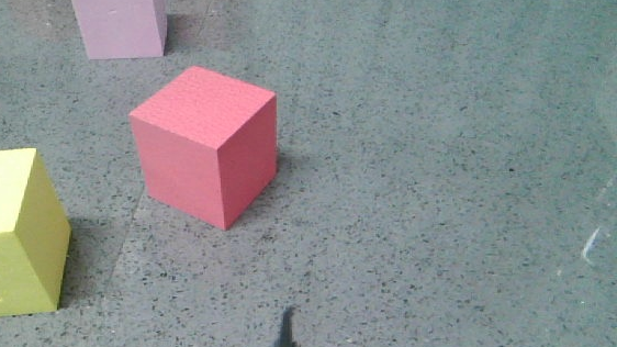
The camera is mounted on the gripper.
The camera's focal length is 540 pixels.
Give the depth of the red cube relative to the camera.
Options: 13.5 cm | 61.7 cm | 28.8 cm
28.8 cm
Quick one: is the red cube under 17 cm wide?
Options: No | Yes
Yes
